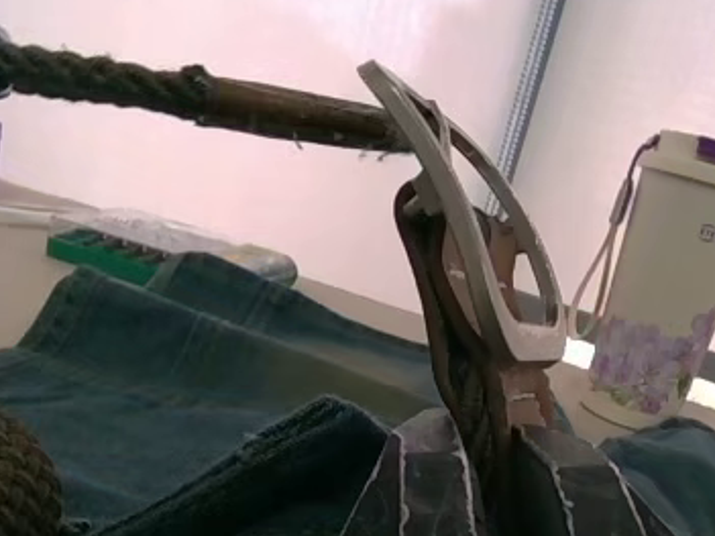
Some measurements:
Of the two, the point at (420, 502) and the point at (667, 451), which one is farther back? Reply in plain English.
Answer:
The point at (667, 451) is farther.
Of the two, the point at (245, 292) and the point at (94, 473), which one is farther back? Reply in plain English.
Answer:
The point at (245, 292) is farther.
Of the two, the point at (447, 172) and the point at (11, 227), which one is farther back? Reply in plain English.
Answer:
The point at (11, 227) is farther.
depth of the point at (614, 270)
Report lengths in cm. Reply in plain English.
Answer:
The point at (614, 270) sits about 52.7 cm away.
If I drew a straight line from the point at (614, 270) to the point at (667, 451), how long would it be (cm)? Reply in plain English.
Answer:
17.3 cm
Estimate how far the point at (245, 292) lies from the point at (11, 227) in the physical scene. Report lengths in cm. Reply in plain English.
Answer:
Looks like 21.8 cm.
